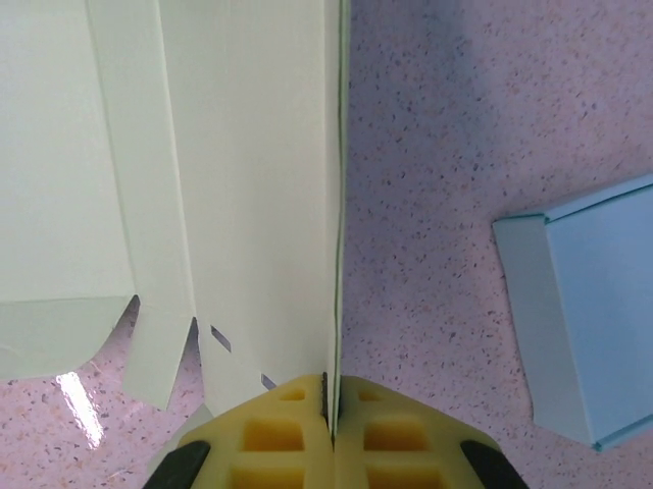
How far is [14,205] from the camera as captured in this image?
0.601 feet

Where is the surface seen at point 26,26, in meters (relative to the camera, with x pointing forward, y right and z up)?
(0.175, -0.133, 0.098)

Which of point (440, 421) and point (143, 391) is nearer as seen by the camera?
point (440, 421)

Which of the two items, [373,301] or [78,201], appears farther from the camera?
[373,301]

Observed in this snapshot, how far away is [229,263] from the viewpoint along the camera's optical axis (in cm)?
14.4

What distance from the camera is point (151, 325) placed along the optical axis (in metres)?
0.19

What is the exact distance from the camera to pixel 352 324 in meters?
0.25

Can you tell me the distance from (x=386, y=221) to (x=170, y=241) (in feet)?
0.42

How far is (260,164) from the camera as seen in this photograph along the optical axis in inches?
4.28

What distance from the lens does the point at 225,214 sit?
0.454 ft

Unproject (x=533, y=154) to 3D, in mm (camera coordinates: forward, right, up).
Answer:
(272, 141, 65)

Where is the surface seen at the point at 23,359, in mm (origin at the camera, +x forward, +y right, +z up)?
(174, -134, -49)

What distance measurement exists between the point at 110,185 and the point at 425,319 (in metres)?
0.20

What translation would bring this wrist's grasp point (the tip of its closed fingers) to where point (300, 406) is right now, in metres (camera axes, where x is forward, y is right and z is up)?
(-0.019, -0.006, 0.005)

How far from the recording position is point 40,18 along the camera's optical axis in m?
0.17

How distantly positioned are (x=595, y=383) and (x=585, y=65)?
21.6 centimetres

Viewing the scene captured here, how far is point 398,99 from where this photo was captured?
0.25 metres

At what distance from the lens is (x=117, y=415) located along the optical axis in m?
0.22

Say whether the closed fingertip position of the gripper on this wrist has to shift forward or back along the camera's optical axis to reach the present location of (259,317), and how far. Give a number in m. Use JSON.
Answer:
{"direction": "forward", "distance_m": 0.035}

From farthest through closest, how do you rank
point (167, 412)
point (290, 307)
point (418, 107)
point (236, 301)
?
1. point (418, 107)
2. point (167, 412)
3. point (236, 301)
4. point (290, 307)

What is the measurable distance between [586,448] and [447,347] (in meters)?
0.14

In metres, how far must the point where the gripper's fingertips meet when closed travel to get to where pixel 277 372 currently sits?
0.04

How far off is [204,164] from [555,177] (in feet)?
0.80

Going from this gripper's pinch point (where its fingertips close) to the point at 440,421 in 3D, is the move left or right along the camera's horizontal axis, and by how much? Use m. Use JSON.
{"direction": "right", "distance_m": 0.018}

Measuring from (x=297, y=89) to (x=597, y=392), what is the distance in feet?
0.85

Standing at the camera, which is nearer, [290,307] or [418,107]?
[290,307]

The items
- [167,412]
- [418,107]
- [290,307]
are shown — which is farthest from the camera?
[418,107]
